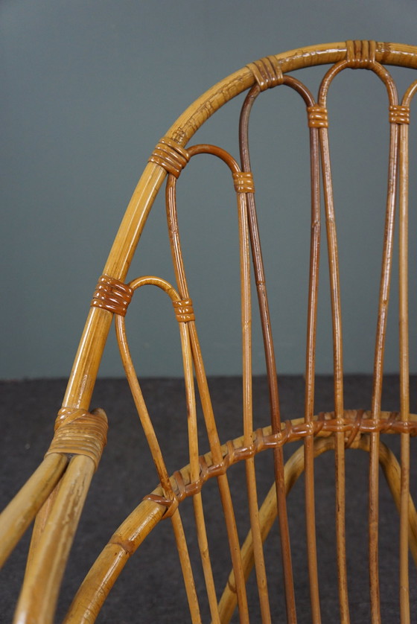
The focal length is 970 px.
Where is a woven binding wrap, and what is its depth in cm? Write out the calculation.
Location: (80, 433)
Edge pixels: (53, 435), (106, 433)
Size in the image = sqrt((106 - 53)^2 + (435 - 433)^2) = 53 px
True size ≈ 4.2 cm
Distance = focal length * true size / size in the image = 970 * 4.2 / 53 = 76.9 cm
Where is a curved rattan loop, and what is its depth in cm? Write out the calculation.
Location: (135, 383)
Edge pixels: (138, 278), (169, 514)
Size in the image = sqrt((169 - 138)^2 + (514 - 278)^2) = 238 px
True size ≈ 20.6 cm
Distance = focal length * true size / size in the image = 970 * 20.6 / 238 = 84.0 cm
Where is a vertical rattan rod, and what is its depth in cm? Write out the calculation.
Location: (380, 365)
Edge pixels: (372, 619), (391, 123)
Size in the image = sqrt((391 - 372)^2 + (619 - 123)^2) = 496 px
True size ≈ 50.1 cm
Distance = focal length * true size / size in the image = 970 * 50.1 / 496 = 98.0 cm
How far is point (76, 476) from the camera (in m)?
0.719
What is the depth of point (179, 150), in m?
0.872
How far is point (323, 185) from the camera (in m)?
0.982
